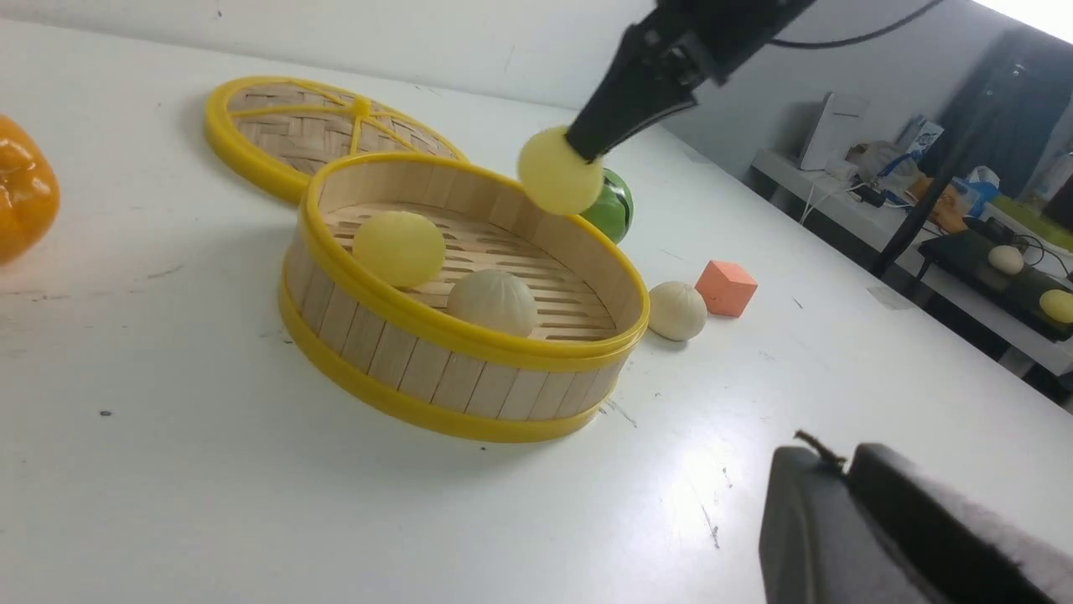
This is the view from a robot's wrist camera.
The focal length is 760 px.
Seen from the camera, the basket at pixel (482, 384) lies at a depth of 15.6 in.
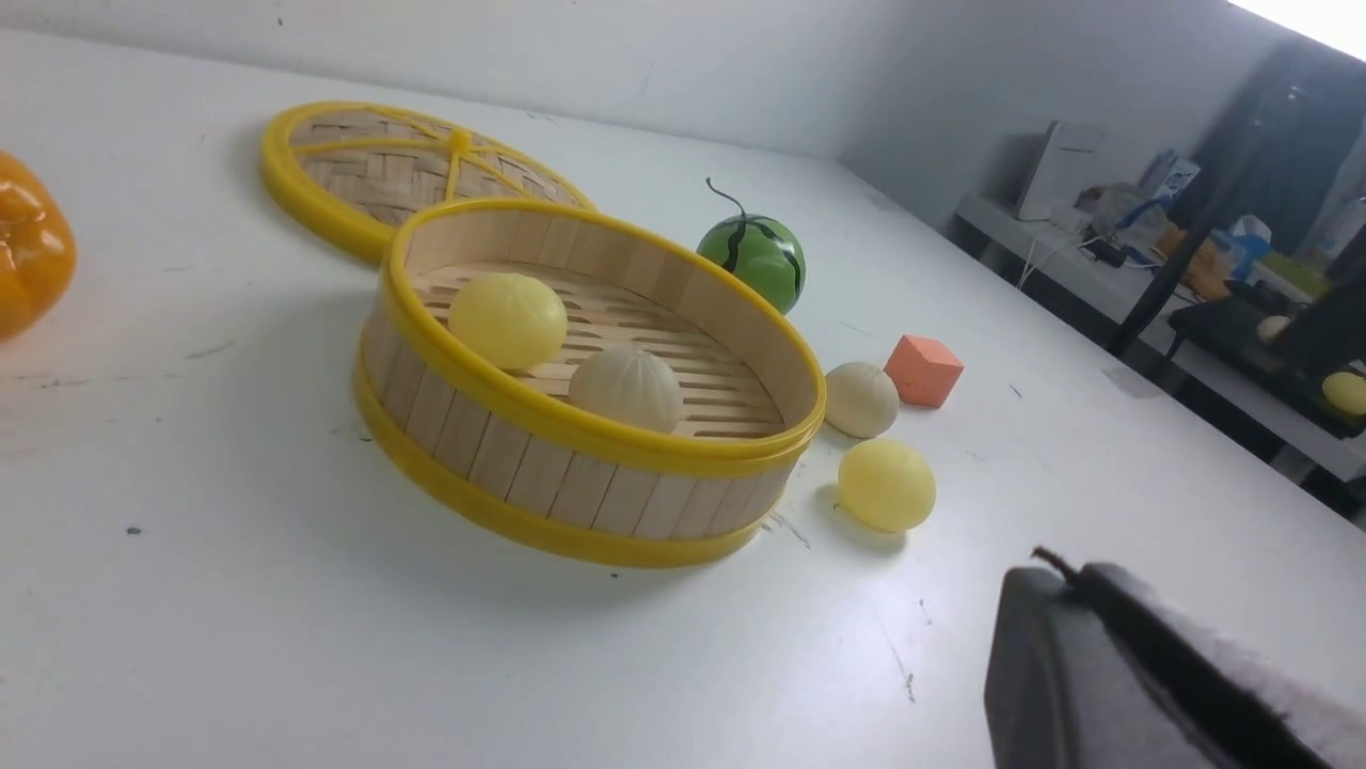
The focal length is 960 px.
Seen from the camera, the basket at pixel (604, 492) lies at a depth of 15.6 in.
